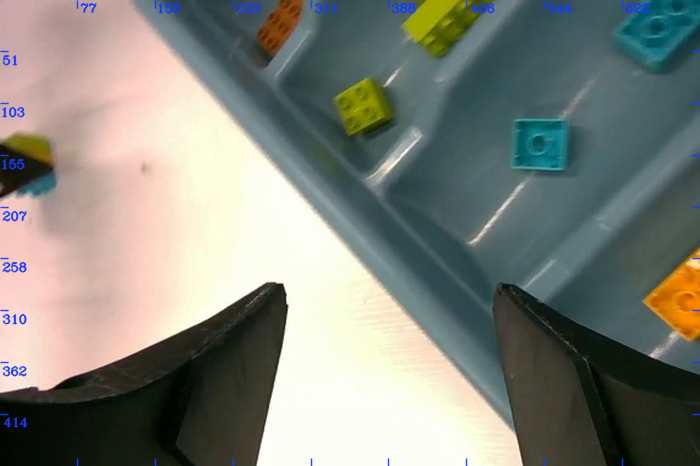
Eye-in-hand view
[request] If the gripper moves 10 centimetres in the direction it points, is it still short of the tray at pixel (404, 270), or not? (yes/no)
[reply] no
